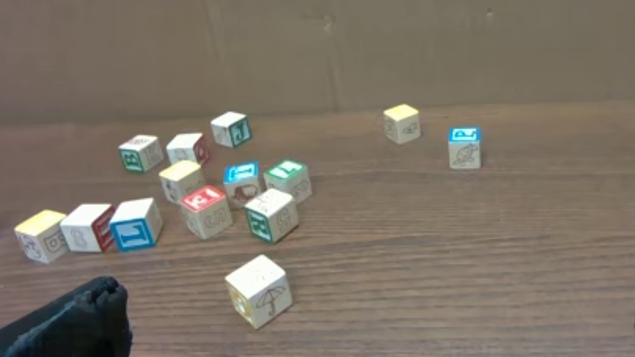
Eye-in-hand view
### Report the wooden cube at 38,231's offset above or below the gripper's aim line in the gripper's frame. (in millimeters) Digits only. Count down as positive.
188

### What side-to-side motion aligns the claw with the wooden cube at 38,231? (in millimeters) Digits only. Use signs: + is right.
-297

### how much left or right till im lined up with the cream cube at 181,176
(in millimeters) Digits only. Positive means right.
-203

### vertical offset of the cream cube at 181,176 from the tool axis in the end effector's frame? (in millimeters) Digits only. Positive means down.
177

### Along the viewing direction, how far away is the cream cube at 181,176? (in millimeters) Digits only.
479

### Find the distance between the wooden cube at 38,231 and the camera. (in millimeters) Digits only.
419

